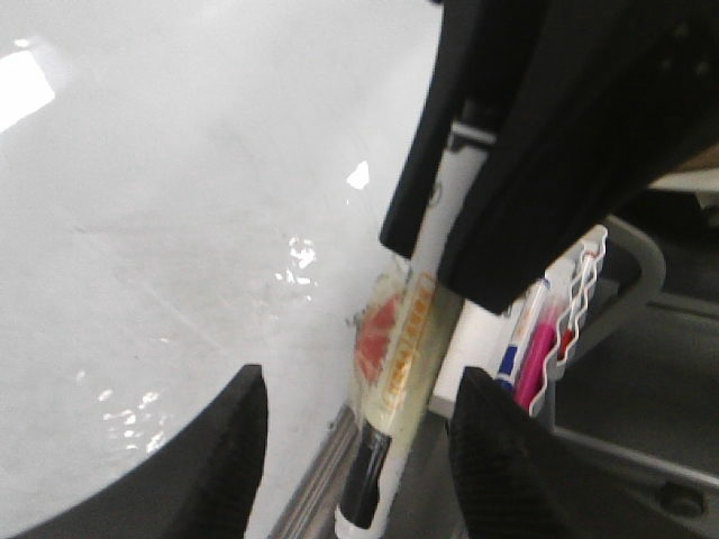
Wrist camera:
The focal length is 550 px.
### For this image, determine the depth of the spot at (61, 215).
Approx. 8.6in.

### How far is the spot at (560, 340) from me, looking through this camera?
Approx. 17.9in.

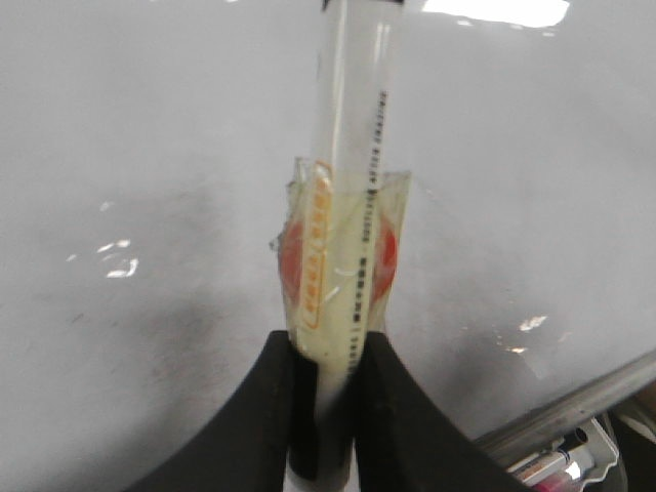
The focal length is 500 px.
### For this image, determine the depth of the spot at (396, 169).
Approx. 8.6in.

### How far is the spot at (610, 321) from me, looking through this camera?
Approx. 12.9in.

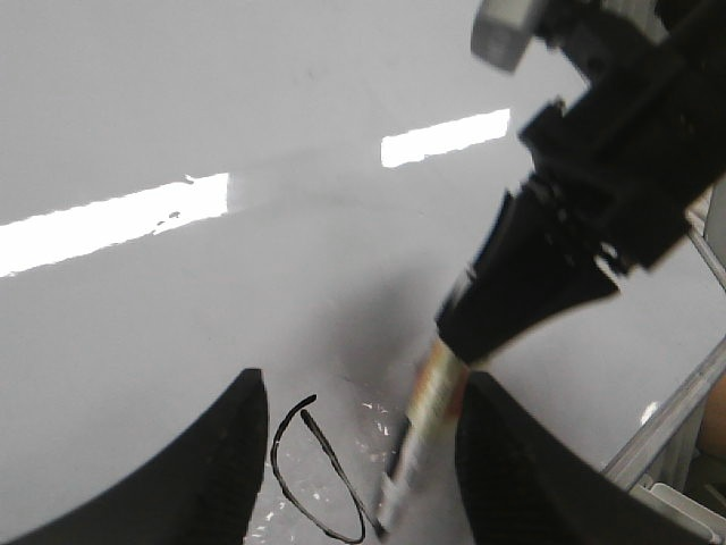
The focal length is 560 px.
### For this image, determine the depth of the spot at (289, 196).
Approx. 13.1in.

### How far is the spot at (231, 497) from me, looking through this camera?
Approx. 3.5in.

